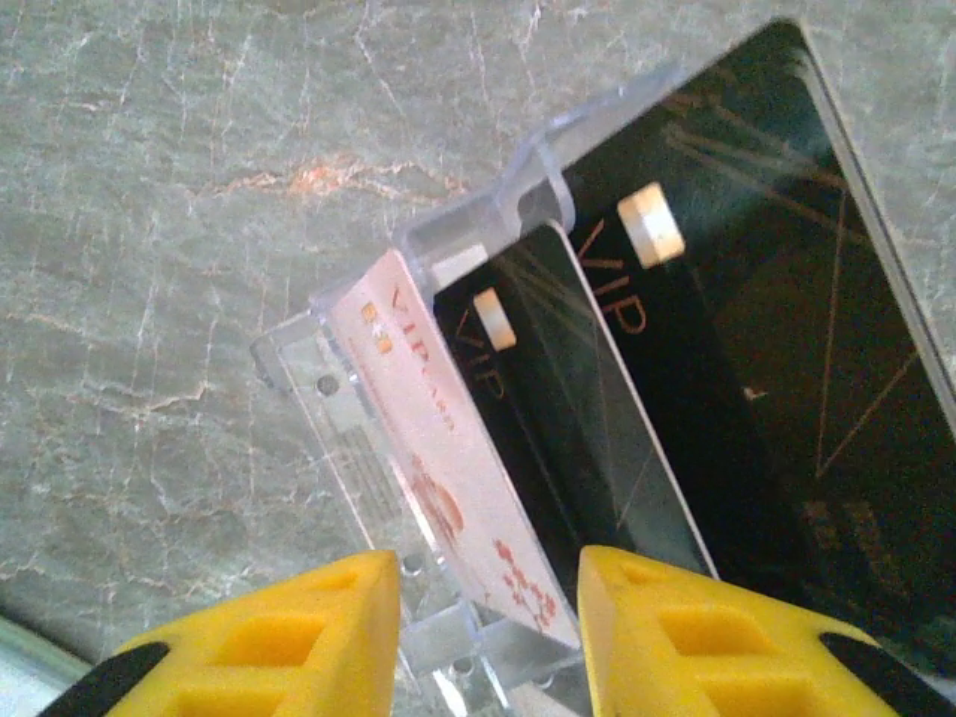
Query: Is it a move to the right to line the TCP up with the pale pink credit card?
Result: No
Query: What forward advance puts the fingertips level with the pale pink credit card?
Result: Approx. 4.7 cm
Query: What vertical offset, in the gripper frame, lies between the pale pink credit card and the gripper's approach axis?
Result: Up: 1.7 cm
